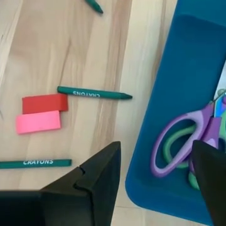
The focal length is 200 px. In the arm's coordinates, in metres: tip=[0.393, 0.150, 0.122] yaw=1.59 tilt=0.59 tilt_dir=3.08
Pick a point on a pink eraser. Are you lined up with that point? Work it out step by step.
Pink eraser: at (38, 122)
Going straight down, the gripper lands at: (140, 155)
Offset right in the picture ~ -0.114 m
Offset up in the picture ~ 0.035 m
Picture right, in the arm's axes = (cos(yaw), sin(yaw)) = (cos(1.59), sin(1.59)) = (-0.019, 1.000)
Picture up, in the arm's axes = (-sin(yaw), cos(yaw)) = (-1.000, -0.019)
Move = offset right * picture right + offset up * picture up = -0.114 * (-0.019, 1.000) + 0.035 * (-1.000, -0.019) = (-0.033, -0.115) m
Goal = tip + move = (0.393, 0.150) + (-0.033, -0.115) = (0.360, 0.035) m
Length of the move = sqrt((-0.033)**2 + (-0.115)**2) = 0.120 m
Lined up (within 0.02 m)? 0.120 >= 0.02, so no
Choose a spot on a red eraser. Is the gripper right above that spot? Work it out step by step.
Red eraser: at (45, 103)
Going straight down, the gripper lands at: (140, 155)
Offset right in the picture ~ -0.109 m
Offset up in the picture ~ 0.058 m
Picture right, in the arm's axes = (cos(yaw), sin(yaw)) = (cos(1.59), sin(1.59)) = (-0.019, 1.000)
Picture up, in the arm's axes = (-sin(yaw), cos(yaw)) = (-1.000, -0.019)
Move = offset right * picture right + offset up * picture up = -0.109 * (-0.019, 1.000) + 0.058 * (-1.000, -0.019) = (-0.056, -0.110) m
Goal = tip + move = (0.393, 0.150) + (-0.056, -0.110) = (0.337, 0.040) m
Length of the move = sqrt((-0.056)**2 + (-0.110)**2) = 0.123 m
Lined up (within 0.02 m)? 0.123 >= 0.02, so no
